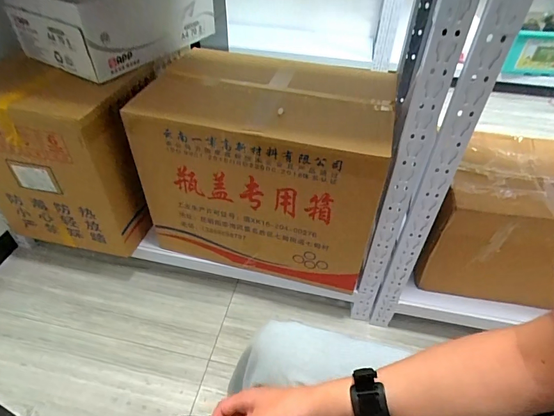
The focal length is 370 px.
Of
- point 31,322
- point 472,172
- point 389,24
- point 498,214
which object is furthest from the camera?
point 389,24

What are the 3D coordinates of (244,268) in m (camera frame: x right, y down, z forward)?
(-0.096, 0.177, 1.087)

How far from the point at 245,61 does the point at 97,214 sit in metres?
0.584

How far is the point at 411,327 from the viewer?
3.546 ft

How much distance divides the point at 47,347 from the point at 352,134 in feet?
3.385

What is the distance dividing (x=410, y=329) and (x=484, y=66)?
780 millimetres

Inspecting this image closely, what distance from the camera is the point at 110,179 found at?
0.962m

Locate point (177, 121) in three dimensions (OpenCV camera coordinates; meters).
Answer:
(-0.216, -0.188, 0.806)

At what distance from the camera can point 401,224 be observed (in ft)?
2.677

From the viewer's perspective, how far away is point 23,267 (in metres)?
1.289

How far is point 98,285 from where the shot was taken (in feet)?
4.072

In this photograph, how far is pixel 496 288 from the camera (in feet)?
3.228

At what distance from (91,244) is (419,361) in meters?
1.035

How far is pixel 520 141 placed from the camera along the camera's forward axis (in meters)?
1.014

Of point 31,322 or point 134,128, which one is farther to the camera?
point 31,322

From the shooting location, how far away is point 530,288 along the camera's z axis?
95.6 centimetres

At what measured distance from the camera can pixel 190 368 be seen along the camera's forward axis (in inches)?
40.01

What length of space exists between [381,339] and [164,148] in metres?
0.805

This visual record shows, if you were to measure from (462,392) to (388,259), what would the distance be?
0.550 meters

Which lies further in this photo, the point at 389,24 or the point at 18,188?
the point at 389,24

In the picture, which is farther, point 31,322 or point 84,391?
point 31,322

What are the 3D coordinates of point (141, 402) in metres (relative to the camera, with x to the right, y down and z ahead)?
(-0.348, 0.499, 0.952)

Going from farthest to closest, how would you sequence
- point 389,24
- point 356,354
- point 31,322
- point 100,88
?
point 389,24 > point 31,322 > point 100,88 > point 356,354
